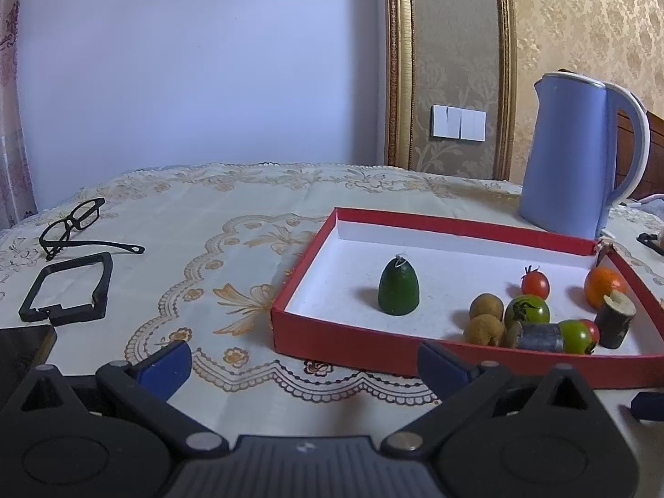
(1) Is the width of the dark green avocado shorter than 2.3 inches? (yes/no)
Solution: yes
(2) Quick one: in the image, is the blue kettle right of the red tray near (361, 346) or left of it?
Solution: right
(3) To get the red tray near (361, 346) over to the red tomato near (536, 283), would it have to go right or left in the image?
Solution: right
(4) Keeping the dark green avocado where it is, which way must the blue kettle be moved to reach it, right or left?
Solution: left
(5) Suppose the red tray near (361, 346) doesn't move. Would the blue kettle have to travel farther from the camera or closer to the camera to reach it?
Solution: closer
